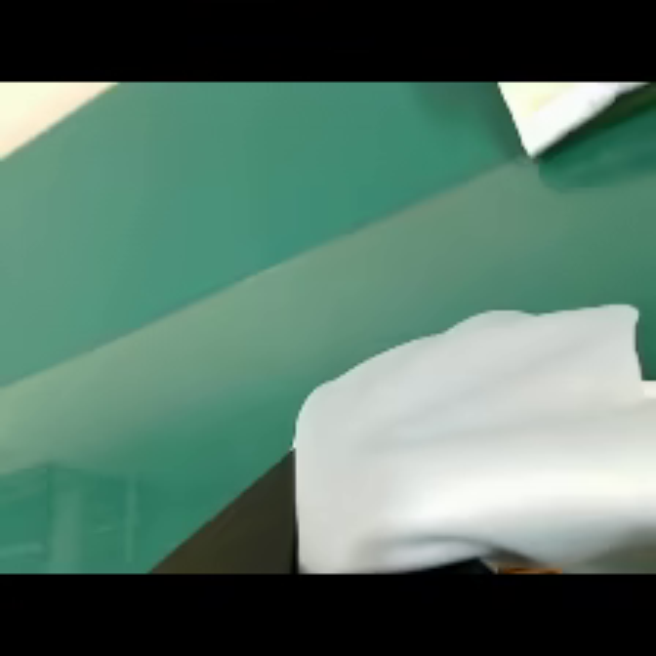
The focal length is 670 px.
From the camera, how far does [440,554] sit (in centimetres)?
11.0

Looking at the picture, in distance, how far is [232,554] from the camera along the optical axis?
0.109 metres
